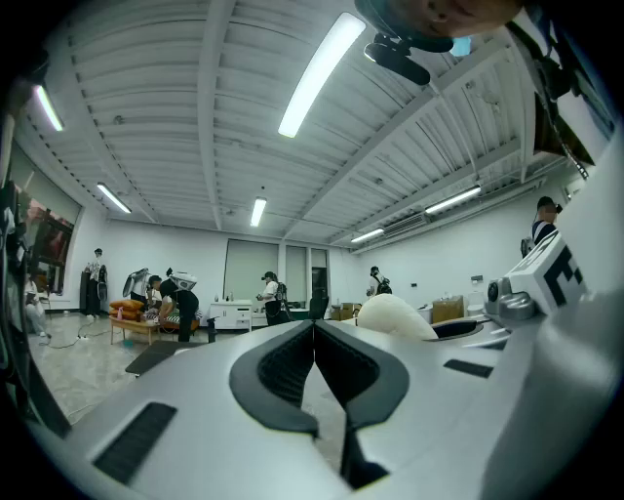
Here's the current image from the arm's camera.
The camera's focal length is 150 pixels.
| d_depth(the spot at pixel x=442, y=213, the spot at pixel x=338, y=185) | 1.0 metres |
| lens-to-spot at pixel x=205, y=328 distance | 3.0 metres |
| measured depth of the spot at pixel x=204, y=291 | 3.2 metres |
